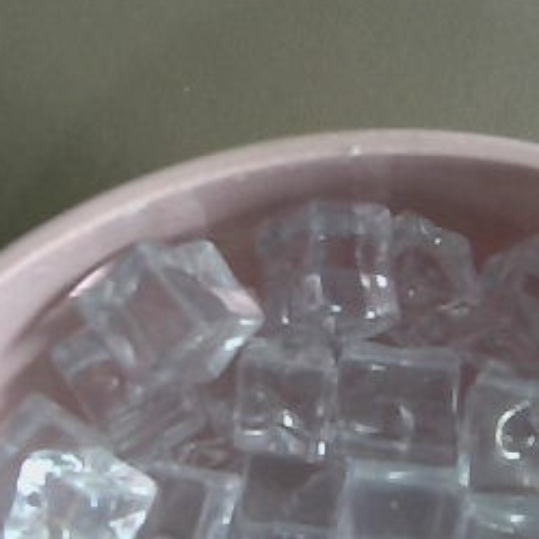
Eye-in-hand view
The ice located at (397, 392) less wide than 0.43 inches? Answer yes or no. no
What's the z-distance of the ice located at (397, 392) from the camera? 7.6 inches
